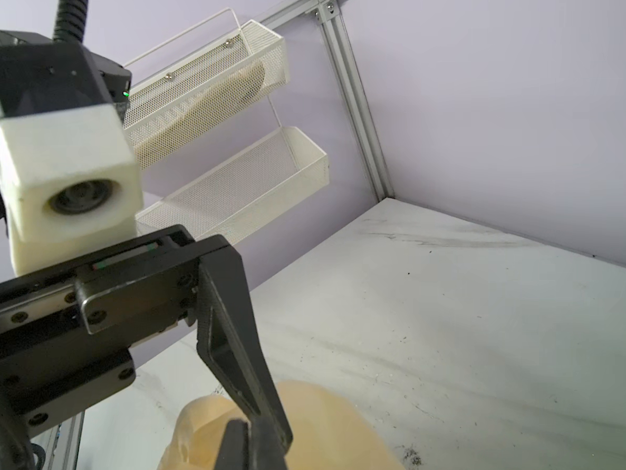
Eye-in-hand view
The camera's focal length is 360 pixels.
How far away from the viewer does the surface at (610, 326) sit (mm)?
Answer:
411
Of the surface at (623, 379) and the surface at (136, 195), which is a longer way from the camera?
Answer:
surface at (623, 379)
What's the z-distance of the surface at (271, 43) from the camera (mm)?
Answer:
478
please estimate depth for the surface at (615, 125)
In mm, please.
Answer:
415
